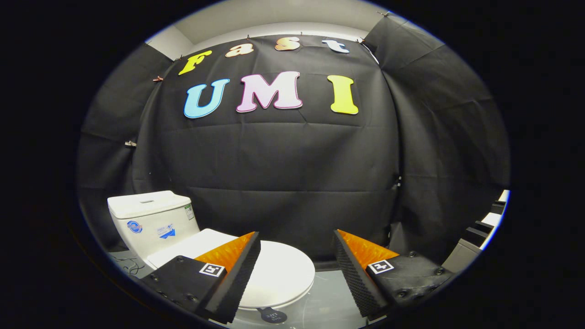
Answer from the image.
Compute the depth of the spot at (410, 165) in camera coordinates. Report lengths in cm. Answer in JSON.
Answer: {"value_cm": 61.6}
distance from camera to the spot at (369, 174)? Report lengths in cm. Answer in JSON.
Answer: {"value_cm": 72.4}
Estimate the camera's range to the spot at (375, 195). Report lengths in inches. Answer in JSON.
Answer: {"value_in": 28.8}
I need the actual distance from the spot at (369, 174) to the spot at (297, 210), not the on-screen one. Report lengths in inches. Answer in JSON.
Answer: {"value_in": 17.4}
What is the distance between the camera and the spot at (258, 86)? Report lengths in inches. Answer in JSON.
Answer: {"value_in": 28.0}
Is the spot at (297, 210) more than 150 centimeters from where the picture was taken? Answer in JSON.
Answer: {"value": false}
